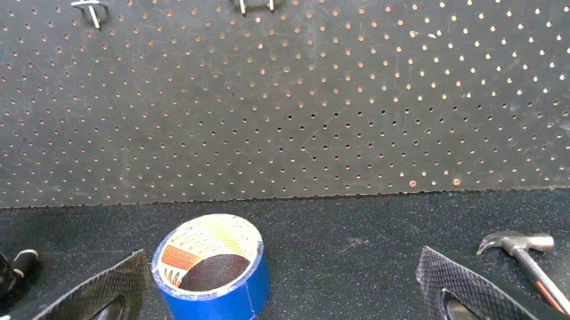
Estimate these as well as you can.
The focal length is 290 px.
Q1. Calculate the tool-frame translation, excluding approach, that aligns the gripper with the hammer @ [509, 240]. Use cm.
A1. To center the hammer @ [509, 240] on the tool axis, the gripper moves 21.0 centimetres to the right and 11.9 centimetres down.

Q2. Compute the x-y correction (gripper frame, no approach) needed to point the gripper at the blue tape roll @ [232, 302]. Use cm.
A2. To line the gripper up with the blue tape roll @ [232, 302] in its own frame, it should move 4.0 centimetres to the left and 12.6 centimetres down.

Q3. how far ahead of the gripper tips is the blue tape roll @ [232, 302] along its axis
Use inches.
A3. About 2.8 inches, forward only.

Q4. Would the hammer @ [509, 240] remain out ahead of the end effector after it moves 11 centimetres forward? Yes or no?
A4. Yes

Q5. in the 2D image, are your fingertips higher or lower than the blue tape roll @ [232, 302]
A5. In the 2D image, the fingertips appear higher than the blue tape roll @ [232, 302].

